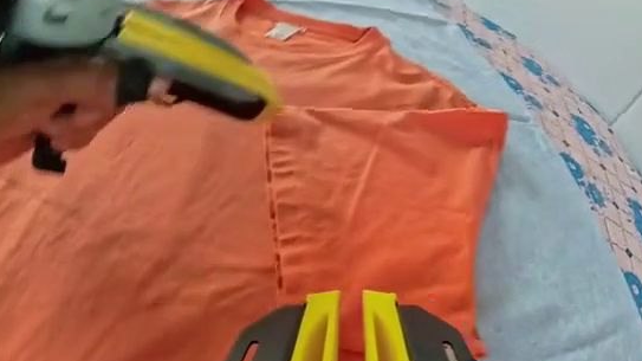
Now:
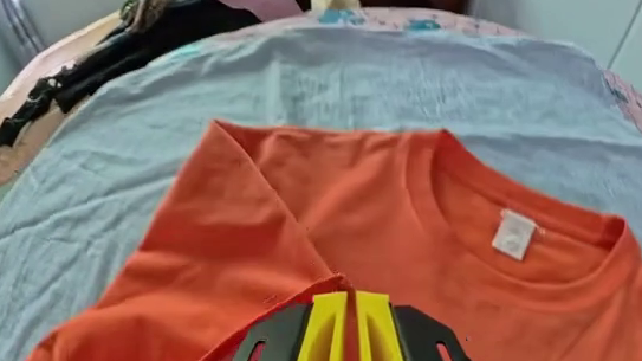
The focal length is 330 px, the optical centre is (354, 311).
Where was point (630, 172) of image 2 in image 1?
[415, 27]
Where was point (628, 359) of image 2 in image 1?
[358, 80]
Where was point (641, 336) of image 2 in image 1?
[377, 76]
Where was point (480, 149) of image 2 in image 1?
[281, 6]
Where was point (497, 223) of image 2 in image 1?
[273, 29]
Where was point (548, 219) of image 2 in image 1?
[313, 28]
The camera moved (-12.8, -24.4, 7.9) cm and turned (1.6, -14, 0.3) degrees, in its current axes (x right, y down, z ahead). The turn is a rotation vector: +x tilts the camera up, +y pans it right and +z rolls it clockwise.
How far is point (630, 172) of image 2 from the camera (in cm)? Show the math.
Match in image 1: (415, 27)
Lens distortion: too large to triangulate
Estimated depth ≈ 26.5 cm
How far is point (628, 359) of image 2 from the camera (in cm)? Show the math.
Match in image 1: (358, 80)
Lens distortion: too large to triangulate
Estimated depth ≈ 18.8 cm
